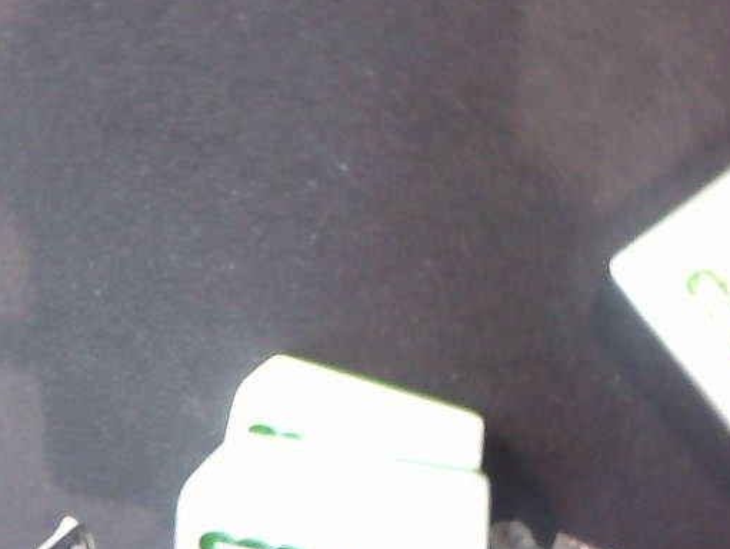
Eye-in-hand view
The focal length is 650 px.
**Is the spot at x=346, y=451 or is the spot at x=106, y=252 the farther one from the camera?**
spot at x=106, y=252

**What's the distance from my viewpoint to the spot at x=515, y=265, in cm? A rough figure will do. Leave out the unit.**
12

**Estimate the distance from the camera to the spot at x=7, y=43. Give it in cm. A rough figure will do. Leave out the unit.**
13

**What's the depth of the spot at x=480, y=319 in this frame, in cm? A rough figure will do. Leave out the unit.**
12

**depth from camera for the spot at x=612, y=350
Give it in cm. A rough figure will do. Leave out the unit.**
12

**please estimate depth for the spot at x=87, y=92
Give it in cm. A rough figure will do. Leave out the unit.**
13

**How distant is the spot at x=515, y=265 from the spot at x=612, y=350, in cm? A rough figure will do. Leave out the unit.**
2

